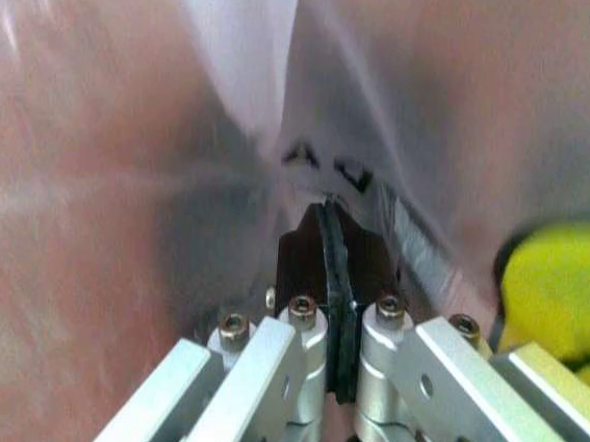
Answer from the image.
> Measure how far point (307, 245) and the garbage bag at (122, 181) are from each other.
0.109 m
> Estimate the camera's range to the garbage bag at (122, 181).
0.170 m
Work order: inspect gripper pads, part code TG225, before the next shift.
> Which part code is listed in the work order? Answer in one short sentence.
The part code listed is TG225.
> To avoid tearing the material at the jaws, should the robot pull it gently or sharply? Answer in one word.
Gently
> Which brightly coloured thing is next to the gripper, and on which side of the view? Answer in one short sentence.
A yellow-green object is next to the gripper, on the right side of the view.
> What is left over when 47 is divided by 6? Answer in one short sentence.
The remainder is 5.
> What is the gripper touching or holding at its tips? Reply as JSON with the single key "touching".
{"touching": "thin translucent plastic"}
